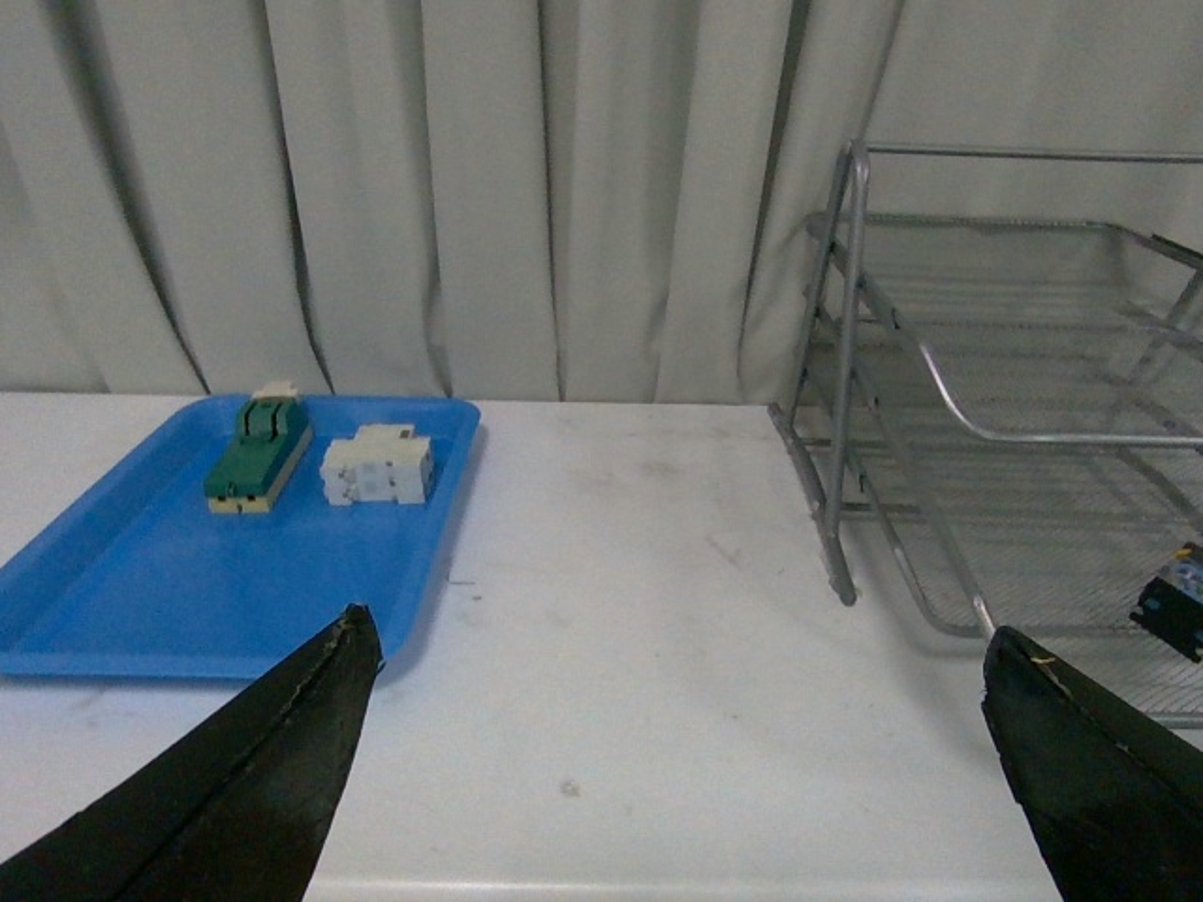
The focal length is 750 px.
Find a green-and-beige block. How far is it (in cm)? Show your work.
Pixel: (256, 451)
Edges: (231, 442), (291, 472)
Span in the image = √((291 − 231)² + (472 − 442)²) = 67 px
Actual span ≈ 5.4 cm
Depth = focal length × actual span ÷ span in the image = 750 × 5.4 ÷ 67 = 60.4 cm
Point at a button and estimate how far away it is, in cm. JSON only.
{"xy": [1177, 602], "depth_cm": 34.9}
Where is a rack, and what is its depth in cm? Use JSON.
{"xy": [837, 376], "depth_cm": 51.0}
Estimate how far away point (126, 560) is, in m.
0.522
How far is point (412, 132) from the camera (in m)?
0.590
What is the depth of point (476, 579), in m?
0.510
